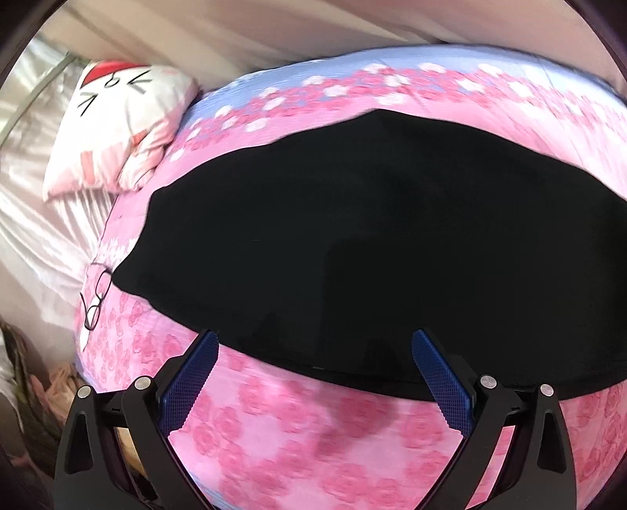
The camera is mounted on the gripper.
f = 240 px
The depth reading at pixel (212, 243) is 9 inches.
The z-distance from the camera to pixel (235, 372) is 7 inches.
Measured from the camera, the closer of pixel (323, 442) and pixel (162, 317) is pixel (323, 442).
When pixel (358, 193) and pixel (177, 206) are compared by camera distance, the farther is pixel (177, 206).
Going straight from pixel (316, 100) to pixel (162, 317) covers 14 inches.
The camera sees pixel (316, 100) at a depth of 12 inches.
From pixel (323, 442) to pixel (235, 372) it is 4 inches.
